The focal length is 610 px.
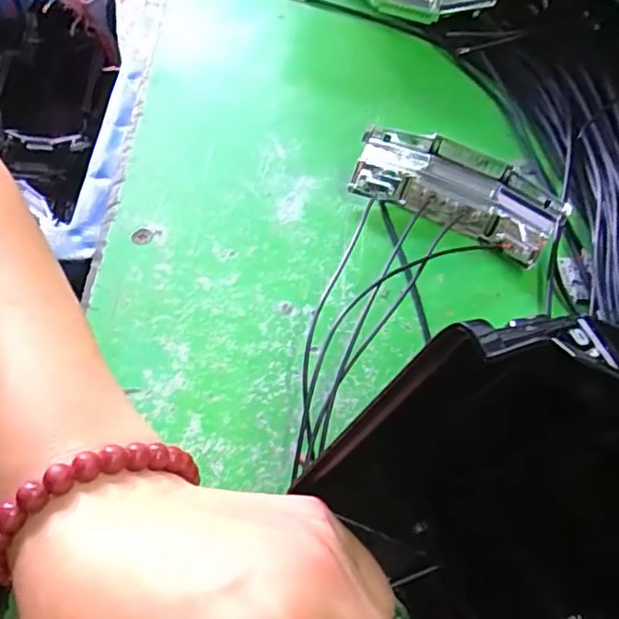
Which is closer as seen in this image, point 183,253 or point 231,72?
point 183,253

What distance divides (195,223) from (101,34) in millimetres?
602

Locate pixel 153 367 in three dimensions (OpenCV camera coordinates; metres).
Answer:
(-0.065, 0.024, 0.251)

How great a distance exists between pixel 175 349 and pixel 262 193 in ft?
0.308

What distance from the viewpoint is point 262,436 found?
23.8cm

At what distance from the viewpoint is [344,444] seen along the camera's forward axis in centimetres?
17.5

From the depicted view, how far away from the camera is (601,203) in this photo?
294 mm

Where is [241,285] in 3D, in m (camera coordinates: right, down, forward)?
(-0.031, -0.011, 0.276)

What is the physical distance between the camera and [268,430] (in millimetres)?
239

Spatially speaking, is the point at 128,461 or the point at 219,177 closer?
the point at 128,461

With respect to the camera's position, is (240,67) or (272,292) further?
(240,67)

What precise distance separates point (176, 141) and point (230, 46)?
0.281 ft

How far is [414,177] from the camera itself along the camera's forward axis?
295 mm

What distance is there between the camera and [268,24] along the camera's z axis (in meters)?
0.378

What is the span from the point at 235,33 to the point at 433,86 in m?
0.126

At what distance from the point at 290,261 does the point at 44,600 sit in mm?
174

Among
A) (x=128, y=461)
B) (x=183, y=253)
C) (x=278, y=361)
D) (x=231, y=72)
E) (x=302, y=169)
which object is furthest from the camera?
(x=231, y=72)

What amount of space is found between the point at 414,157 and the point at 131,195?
0.461ft

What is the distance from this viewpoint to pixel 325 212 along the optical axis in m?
0.302

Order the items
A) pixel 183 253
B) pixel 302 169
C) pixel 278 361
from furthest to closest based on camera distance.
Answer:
pixel 302 169 > pixel 183 253 > pixel 278 361

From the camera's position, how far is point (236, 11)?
389mm

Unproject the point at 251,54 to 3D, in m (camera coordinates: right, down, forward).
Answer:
(-0.035, -0.152, 0.361)

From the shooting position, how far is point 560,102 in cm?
32.5
